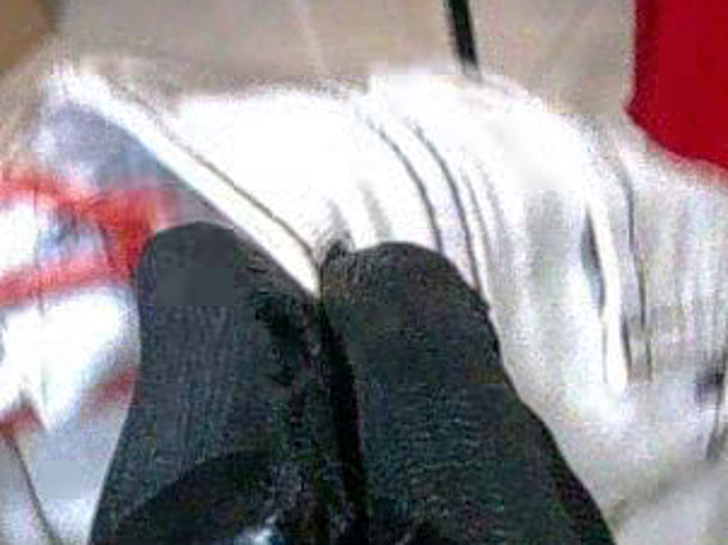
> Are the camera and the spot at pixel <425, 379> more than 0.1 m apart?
no
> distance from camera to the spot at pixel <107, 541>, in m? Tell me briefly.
About 0.063 m.
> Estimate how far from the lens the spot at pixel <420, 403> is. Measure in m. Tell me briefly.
Somewhere near 0.068 m.
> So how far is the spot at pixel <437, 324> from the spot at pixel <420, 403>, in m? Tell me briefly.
I get 0.009 m.
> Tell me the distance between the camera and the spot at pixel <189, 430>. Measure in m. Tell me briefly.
Maybe 0.065 m.
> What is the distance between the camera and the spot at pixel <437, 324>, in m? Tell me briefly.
0.075 m.
